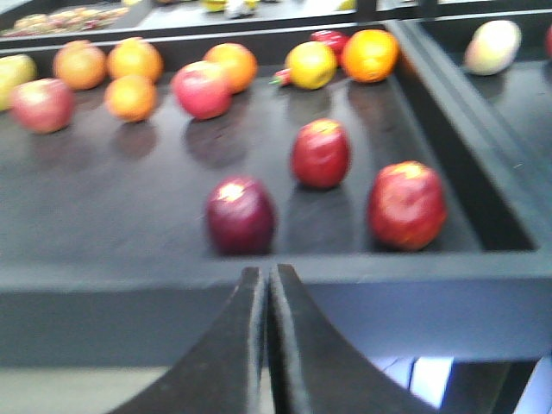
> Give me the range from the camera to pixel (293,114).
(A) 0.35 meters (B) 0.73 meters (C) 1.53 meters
(B)
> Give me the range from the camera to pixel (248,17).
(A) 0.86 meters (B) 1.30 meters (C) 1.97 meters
(B)
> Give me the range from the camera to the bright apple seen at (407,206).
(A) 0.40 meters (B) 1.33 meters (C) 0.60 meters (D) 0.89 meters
(A)
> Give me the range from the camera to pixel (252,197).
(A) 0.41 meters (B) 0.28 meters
(A)
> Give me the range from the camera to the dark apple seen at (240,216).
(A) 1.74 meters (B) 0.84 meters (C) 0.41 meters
(C)
